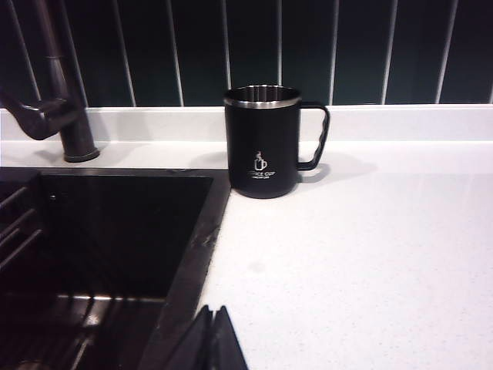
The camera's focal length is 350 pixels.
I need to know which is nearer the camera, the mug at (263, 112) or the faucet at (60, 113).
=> The mug.
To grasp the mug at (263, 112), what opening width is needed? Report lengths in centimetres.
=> 11.6 cm.
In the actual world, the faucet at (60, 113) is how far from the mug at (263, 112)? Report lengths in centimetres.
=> 27.6 cm.
